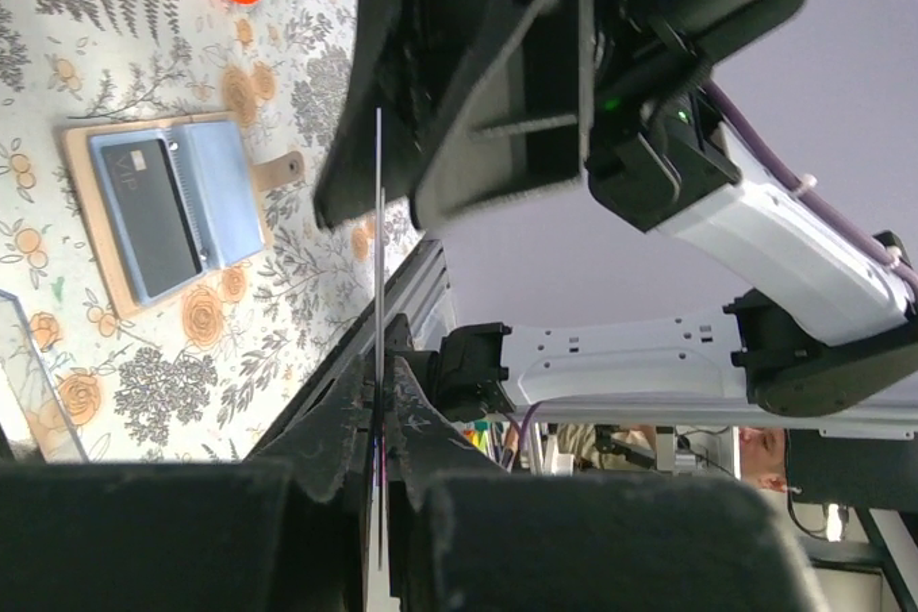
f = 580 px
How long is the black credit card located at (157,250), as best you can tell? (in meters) Approximately 0.087 meters
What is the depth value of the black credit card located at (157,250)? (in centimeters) Approximately 34.1 centimeters
